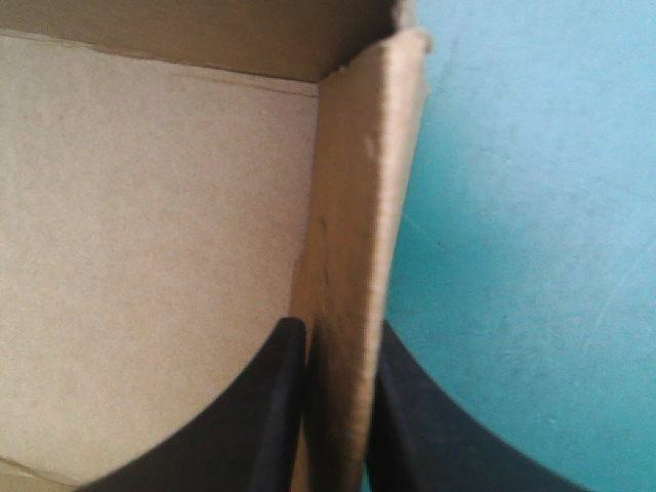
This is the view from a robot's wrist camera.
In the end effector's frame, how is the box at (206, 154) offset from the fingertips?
left 4.1 cm, then up 3.6 cm, then forward 5.9 cm

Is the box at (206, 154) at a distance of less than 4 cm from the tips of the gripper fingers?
no

